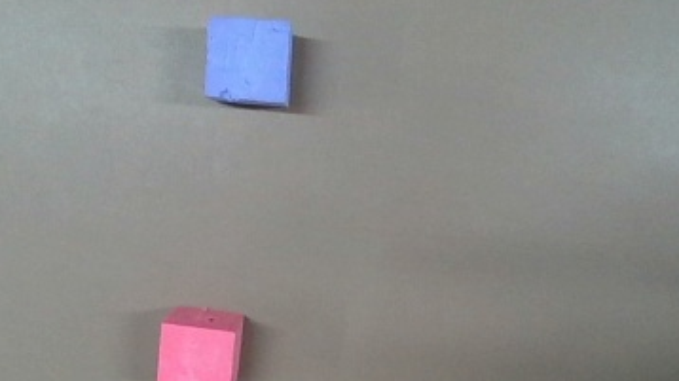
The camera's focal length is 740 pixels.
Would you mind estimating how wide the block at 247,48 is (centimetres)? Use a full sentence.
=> Width-wise, the block at 247,48 comes in at 6.2cm.
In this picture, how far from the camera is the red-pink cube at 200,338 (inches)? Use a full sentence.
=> In camera coordinates, the red-pink cube at 200,338 has a depth of 22.9in.
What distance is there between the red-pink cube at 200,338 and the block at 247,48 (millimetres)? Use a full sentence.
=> The Euclidean distance from the red-pink cube at 200,338 to the block at 247,48 measures 224mm.
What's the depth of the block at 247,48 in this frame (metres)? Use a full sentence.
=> The block at 247,48 has a depth from the camera of 0.542m.
